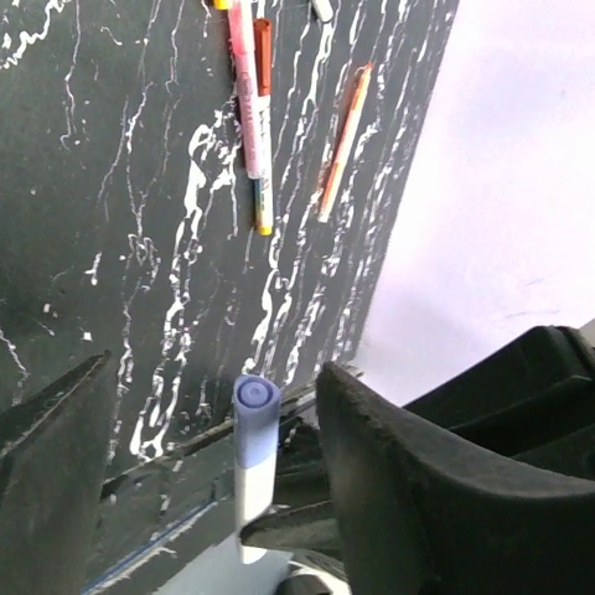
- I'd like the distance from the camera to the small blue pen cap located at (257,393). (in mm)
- 141 mm.
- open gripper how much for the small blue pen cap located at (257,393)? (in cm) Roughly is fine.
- 1 cm wide.
